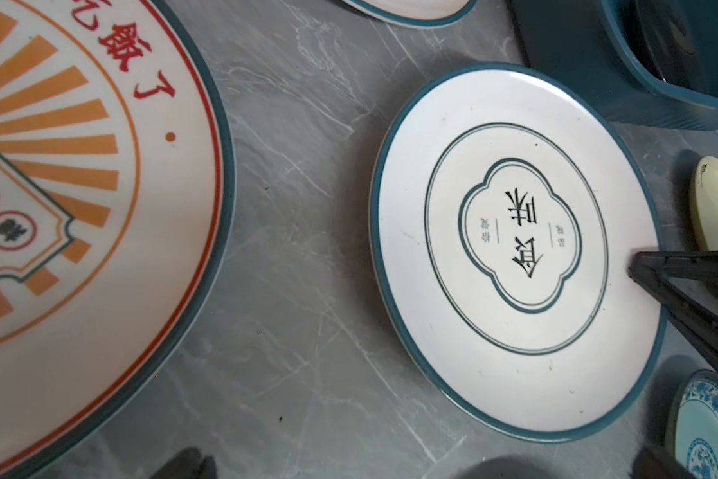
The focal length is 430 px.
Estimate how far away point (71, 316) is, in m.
0.13
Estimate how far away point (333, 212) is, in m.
0.20
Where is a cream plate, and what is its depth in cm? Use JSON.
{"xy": [511, 215], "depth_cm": 24.0}
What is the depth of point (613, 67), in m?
0.27
